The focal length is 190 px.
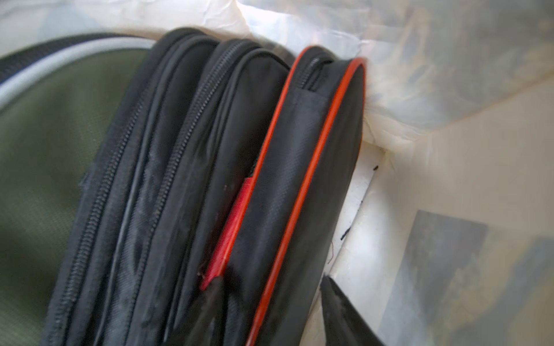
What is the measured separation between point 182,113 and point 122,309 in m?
0.077

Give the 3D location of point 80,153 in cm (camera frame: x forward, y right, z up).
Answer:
(9.1, -8.9, 0.9)

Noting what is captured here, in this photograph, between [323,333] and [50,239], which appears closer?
[50,239]

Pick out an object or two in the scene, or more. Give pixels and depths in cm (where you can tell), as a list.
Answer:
- red-trimmed case [299,194]
- olive case [45,149]: 8.7 cm

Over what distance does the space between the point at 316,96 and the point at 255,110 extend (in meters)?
0.029

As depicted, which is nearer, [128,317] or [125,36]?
[128,317]

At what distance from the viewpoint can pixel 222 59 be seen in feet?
0.290

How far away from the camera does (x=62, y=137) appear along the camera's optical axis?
0.089 m

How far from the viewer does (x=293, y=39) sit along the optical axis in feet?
0.340

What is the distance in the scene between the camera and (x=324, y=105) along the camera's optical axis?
81 mm

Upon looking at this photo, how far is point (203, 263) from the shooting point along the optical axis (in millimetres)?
80

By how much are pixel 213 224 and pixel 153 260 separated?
0.025 m

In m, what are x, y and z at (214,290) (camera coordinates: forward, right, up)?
(0.080, -0.023, -0.045)

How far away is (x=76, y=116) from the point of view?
91 mm

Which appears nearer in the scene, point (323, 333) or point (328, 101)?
point (328, 101)

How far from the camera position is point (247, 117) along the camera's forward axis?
90mm

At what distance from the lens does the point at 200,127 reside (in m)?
0.082
